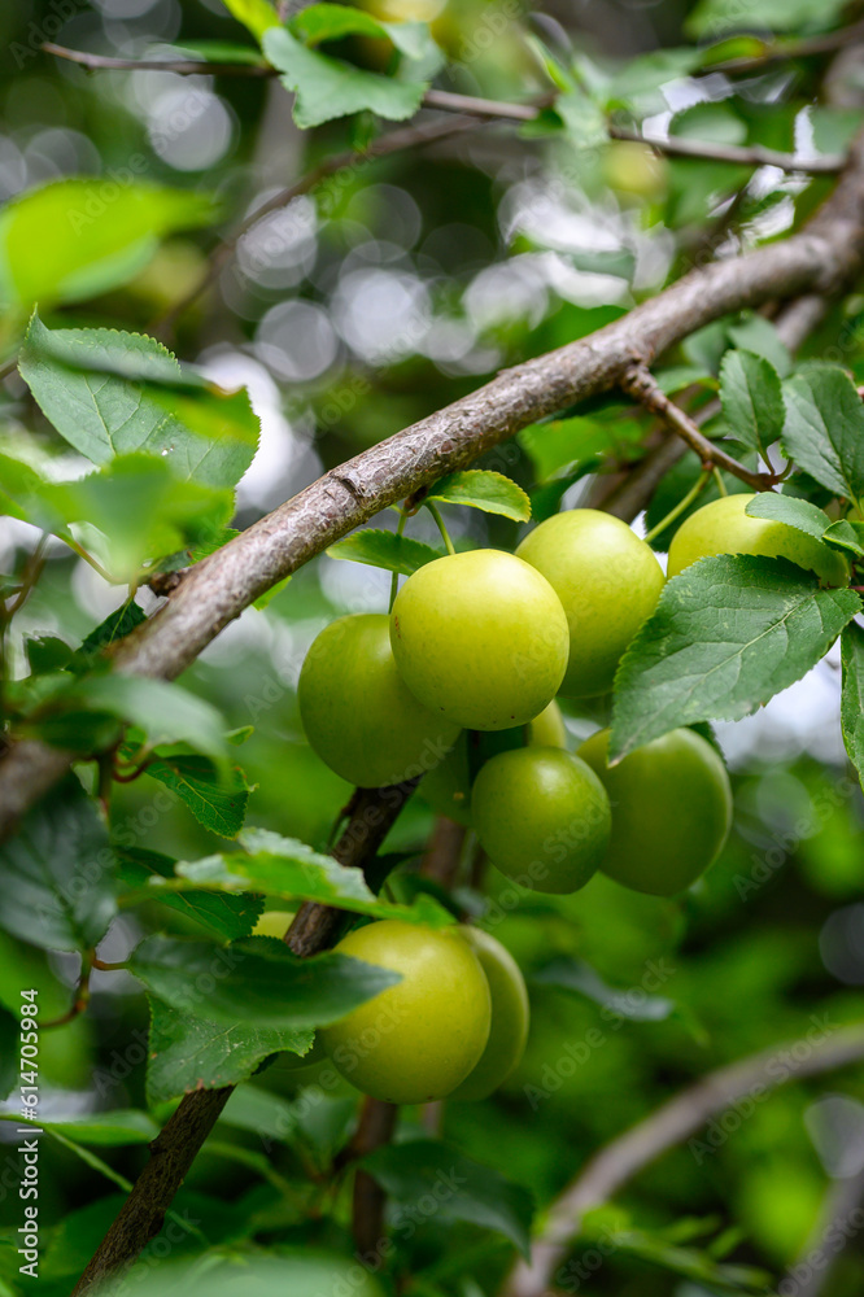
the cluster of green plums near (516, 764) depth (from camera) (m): 0.234
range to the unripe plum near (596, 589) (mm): 229
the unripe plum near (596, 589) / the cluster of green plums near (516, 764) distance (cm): 3.5
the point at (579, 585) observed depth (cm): 22.9
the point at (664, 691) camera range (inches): 8.3
